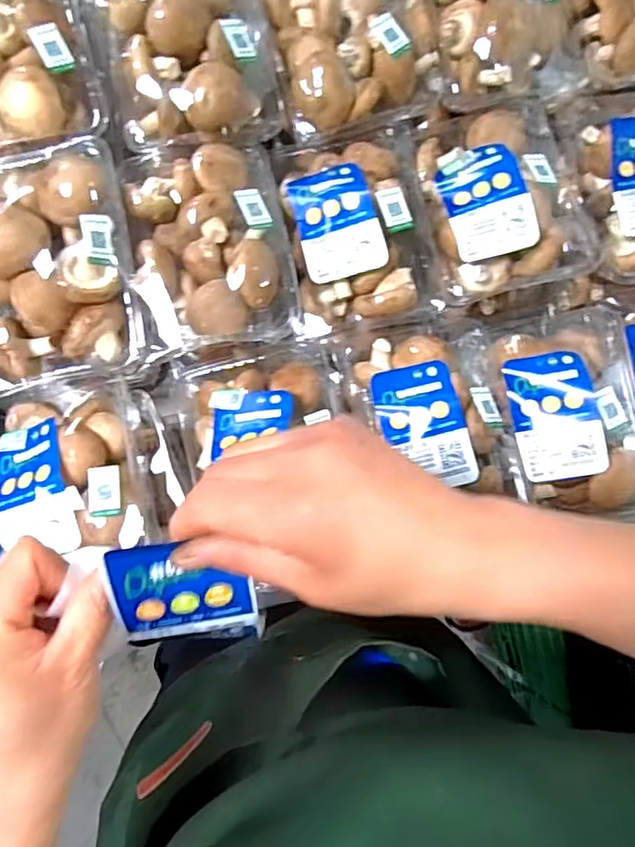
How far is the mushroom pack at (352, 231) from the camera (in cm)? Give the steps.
Edge pixels: (345, 136), (378, 326)
True span ≈ 15.9 cm
Span in the image = sqrt((378 - 345)^2 + (326 - 136)^2) = 193 px
Focal length ≈ 590 px
Distance = focal length * true span / span in the image = 590 * 15.9 / 193 = 48.6 cm
